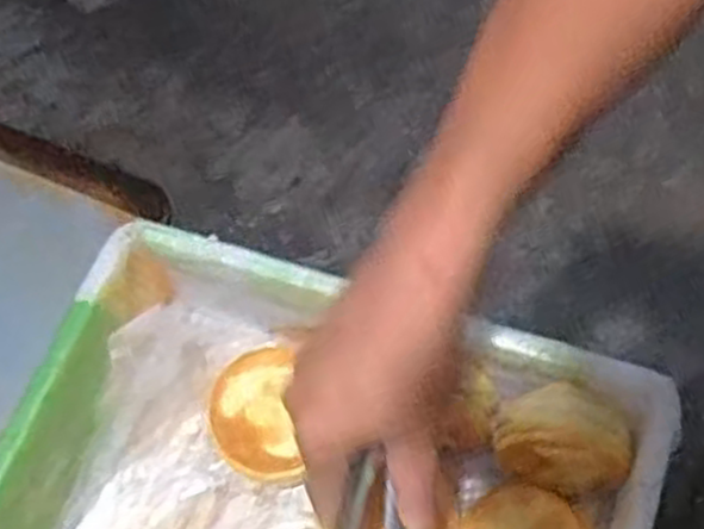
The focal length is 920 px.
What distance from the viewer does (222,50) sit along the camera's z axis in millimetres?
1995

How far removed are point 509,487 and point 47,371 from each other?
324mm

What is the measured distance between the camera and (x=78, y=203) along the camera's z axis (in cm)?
84.6

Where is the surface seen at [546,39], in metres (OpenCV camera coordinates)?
(0.094, -0.107, 0.443)

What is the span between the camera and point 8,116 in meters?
1.93

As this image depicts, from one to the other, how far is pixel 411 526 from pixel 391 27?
1731 mm

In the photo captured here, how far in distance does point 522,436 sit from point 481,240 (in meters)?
0.21

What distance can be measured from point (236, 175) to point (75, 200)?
1.00m

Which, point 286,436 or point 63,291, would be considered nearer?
point 286,436

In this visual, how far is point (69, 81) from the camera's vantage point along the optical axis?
195.3cm

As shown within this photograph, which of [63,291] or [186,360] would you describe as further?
[63,291]

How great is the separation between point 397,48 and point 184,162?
55.9 centimetres

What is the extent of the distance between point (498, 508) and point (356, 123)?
51.31 inches

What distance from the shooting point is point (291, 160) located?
1.84 metres

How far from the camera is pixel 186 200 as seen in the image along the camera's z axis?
5.866 ft

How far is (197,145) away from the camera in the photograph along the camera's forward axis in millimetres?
1865

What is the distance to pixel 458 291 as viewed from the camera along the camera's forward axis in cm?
43.8

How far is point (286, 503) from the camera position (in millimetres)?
686

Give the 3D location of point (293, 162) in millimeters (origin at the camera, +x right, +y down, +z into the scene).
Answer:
(-105, -191, 1833)

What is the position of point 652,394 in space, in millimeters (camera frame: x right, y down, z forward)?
(197, 86, 578)
